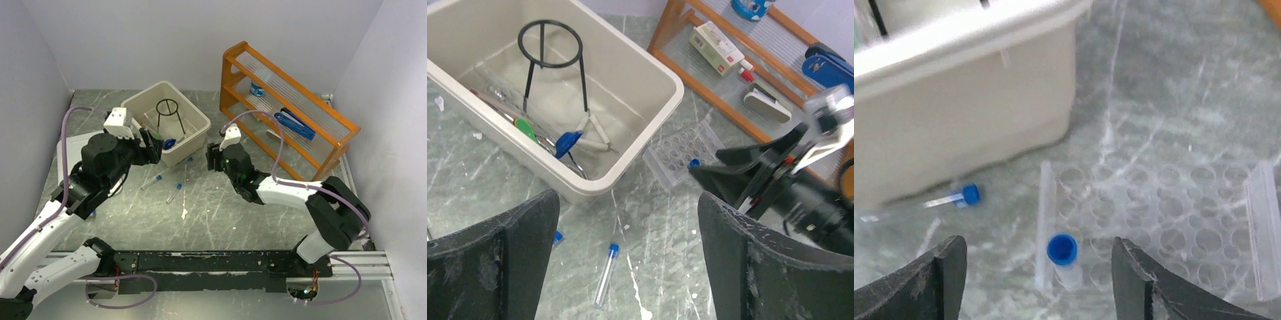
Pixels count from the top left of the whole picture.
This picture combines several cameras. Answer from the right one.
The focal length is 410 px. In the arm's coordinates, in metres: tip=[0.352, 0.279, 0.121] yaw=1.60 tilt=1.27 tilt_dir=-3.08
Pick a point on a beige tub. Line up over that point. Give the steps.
Beige tub: pixel (880, 61)
Where the gripper would land: (1067, 299)
Offset right in the picture ≈ -0.054 m
Offset up in the picture ≈ 0.063 m
Picture right, in the arm's axes = (cos(yaw), sin(yaw)) = (cos(1.60), sin(1.60)) = (-0.029, 1.000)
Picture up, in the arm's axes = (-sin(yaw), cos(yaw)) = (-1.000, -0.029)
Move = offset right × picture right + offset up × picture up = -0.054 × (-0.029, 1.000) + 0.063 × (-1.000, -0.029) = (-0.061, -0.056) m
New position = tip + move = (0.352, 0.279) + (-0.061, -0.056) = (0.291, 0.223) m
Distance to move = √((-0.061)² + (-0.056)²) = 0.083 m
Lined up to begin with (within 0.02 m)? 0.083 ≥ 0.02, so no
